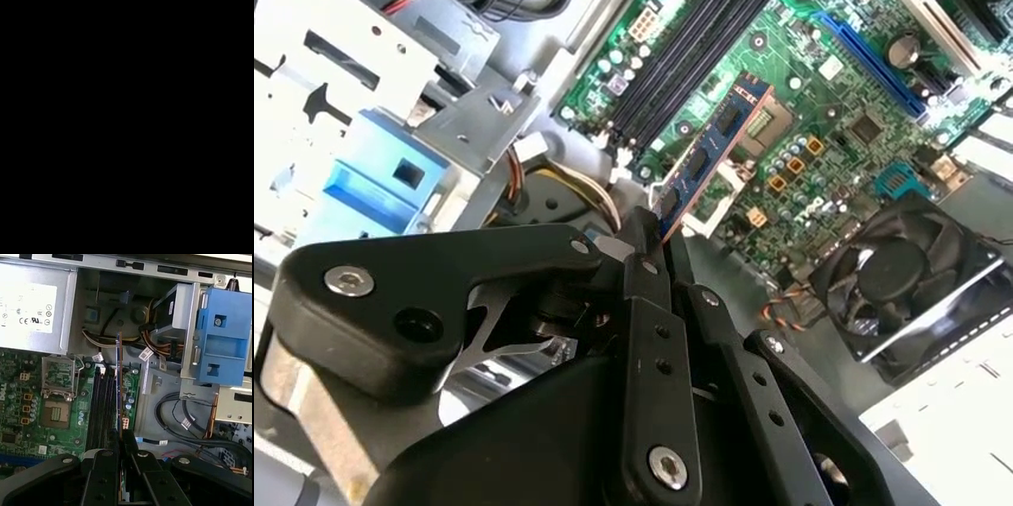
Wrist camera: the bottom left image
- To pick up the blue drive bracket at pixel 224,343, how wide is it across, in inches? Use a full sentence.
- The blue drive bracket at pixel 224,343 has a width of 1.8 in.
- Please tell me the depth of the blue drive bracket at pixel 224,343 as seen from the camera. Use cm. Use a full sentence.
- The estimated depth of the blue drive bracket at pixel 224,343 from the camera is 21.5 cm.
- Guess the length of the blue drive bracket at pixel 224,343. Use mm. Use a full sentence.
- The actual length of the blue drive bracket at pixel 224,343 is close to 82 mm.
